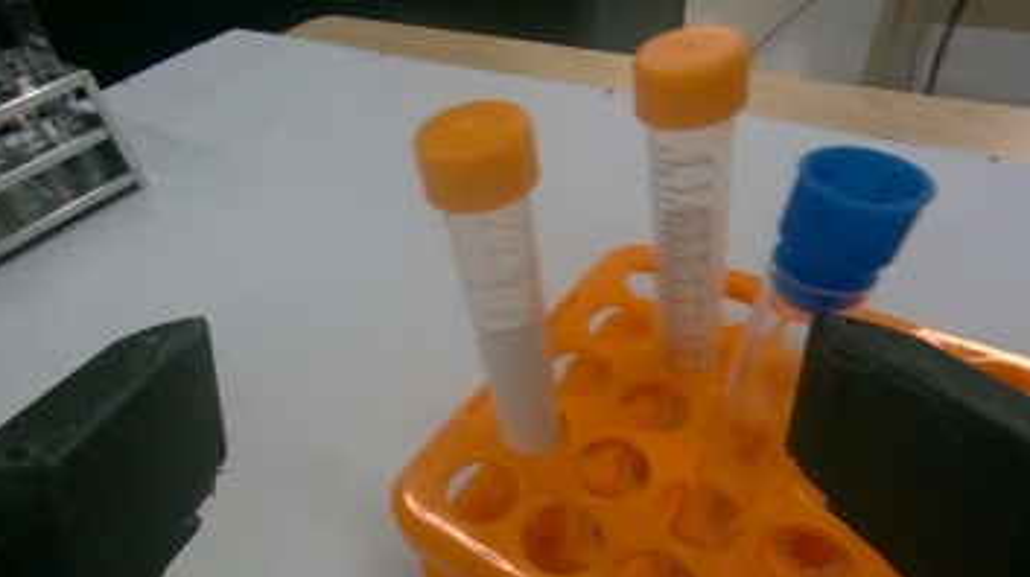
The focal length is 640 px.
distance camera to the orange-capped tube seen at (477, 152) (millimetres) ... 102
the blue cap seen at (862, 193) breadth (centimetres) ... 1.5
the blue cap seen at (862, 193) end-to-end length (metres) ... 0.023
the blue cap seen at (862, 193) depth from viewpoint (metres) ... 0.084
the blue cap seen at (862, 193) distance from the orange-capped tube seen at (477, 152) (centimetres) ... 5.5
